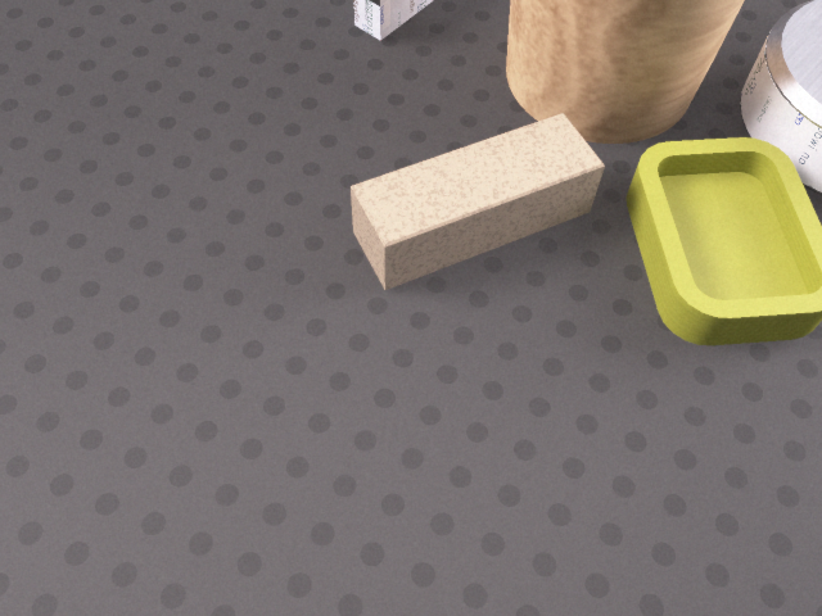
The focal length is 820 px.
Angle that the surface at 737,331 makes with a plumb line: 0 degrees
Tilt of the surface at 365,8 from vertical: 0 degrees
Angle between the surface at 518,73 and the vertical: 4 degrees
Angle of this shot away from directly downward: 32 degrees
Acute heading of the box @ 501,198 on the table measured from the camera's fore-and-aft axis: 63 degrees
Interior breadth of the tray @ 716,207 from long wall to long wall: 4.3 centimetres
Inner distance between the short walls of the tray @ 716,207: 6.2 centimetres
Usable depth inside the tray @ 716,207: 1.1 centimetres
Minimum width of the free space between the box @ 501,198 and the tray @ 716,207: 1.5 centimetres
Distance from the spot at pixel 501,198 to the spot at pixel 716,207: 8.5 centimetres
